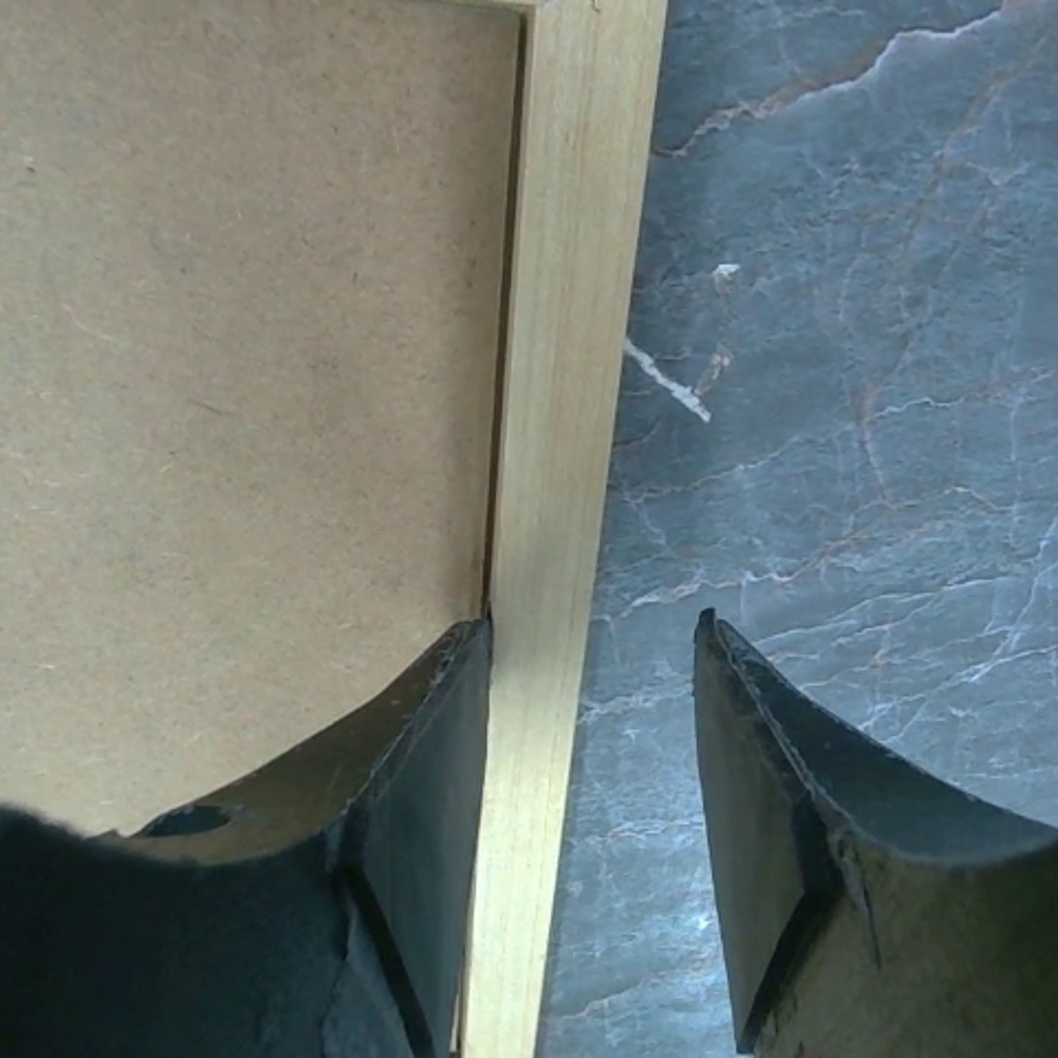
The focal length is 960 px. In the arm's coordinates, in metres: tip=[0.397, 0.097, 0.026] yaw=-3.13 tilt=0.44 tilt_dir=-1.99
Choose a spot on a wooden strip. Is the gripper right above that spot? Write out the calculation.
Wooden strip: at (589, 65)
Going straight down, the gripper lands at: (587, 627)
Error right in the picture: about 0.001 m
Error up in the picture: about 0.081 m
Picture right, in the arm's axes = (cos(yaw), sin(yaw)) = (cos(-3.13), sin(-3.13)) = (-1.000, -0.012)
Picture up, in the arm's axes = (-sin(yaw), cos(yaw)) = (0.012, -1.000)
Move = error right * picture right + error up * picture up = 0.001 * (-1.000, -0.012) + 0.081 * (0.012, -1.000) = (0.000, -0.081) m
Goal = tip + move = (0.397, 0.097) + (0.000, -0.081) = (0.397, 0.016) m
Length of the move = sqrt(0.000^2 + (-0.081)^2) = 0.081 m
Lined up (within 0.02 m)? 0.081 >= 0.02, so no
